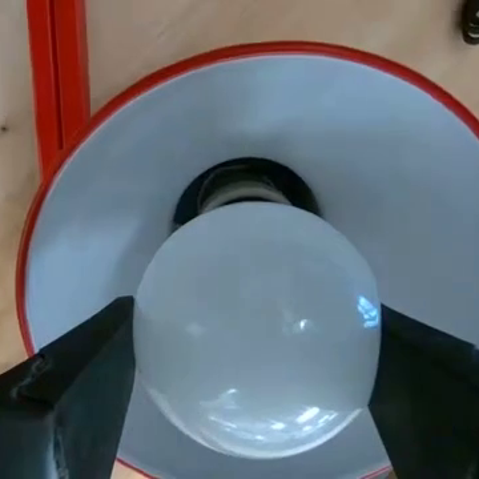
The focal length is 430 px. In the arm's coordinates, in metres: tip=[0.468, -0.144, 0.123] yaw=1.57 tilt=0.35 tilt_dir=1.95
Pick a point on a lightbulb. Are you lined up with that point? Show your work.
Lightbulb: at (257, 331)
Spot straight below the gripper: (245, 313)
Error right in the image ≈ -0.006 m (as if seen from straight overhead; perspective puts the point's pixel right of the landing spot)
Error up in the image ≈ 0.004 m
Image right, in the arm's axes = (cos(yaw), sin(yaw)) = (cos(1.57), sin(1.57)) = (0.001, 1.000)
Image up, in the arm's axes = (-sin(yaw), cos(yaw)) = (-1.000, 0.001)
Move = error right * image right + error up * image up = -0.006 * (0.001, 1.000) + 0.004 * (-1.000, 0.001) = (-0.004, -0.006) m
Goal = tip + move = (0.468, -0.144) + (-0.004, -0.006) = (0.464, -0.150) m
Distance to move = sqrt((-0.004)^2 + (-0.006)^2) = 0.007 m
Lined up (within 0.02 m)? 0.007 < 0.02, so yes
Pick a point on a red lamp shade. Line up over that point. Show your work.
Red lamp shade: at (273, 153)
Spot straight below the gripper: (245, 313)
Error right in the image ≈ 0.006 m
Error up in the image ≈ 0.040 m
Image right, in the arm's axes = (cos(yaw), sin(yaw)) = (cos(1.57), sin(1.57)) = (0.001, 1.000)
Image up, in the arm's axes = (-sin(yaw), cos(yaw)) = (-1.000, 0.001)
Move = error right * image right + error up * image up = 0.006 * (0.001, 1.000) + 0.040 * (-1.000, 0.001) = (-0.040, 0.006) m
Goal = tip + move = (0.468, -0.144) + (-0.040, 0.006) = (0.428, -0.138) m
Distance to move = sqrt((-0.040)^2 + 0.006^2) = 0.040 m
Already lined up (within 0.02 m)? 0.040 >= 0.02, so no
